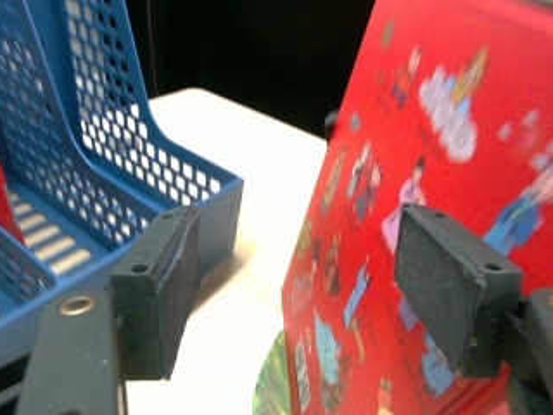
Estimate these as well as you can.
In the real scene, point 102,85 and point 377,301 are separated by 351 mm, point to point.
In the real scene, point 419,246 and point 531,42 are separated by 64 mm, point to point.
In the real scene, point 521,52 and point 59,294 are separated by 226 mm, point to point.
The depth at point 59,294 is 199 mm.
Out of point 102,85 and point 531,42, the one further from the camera is point 102,85.
Point 11,294 appears at a camera distance of 275 mm.
From where the picture was taken, point 419,246 is about 91 mm away.
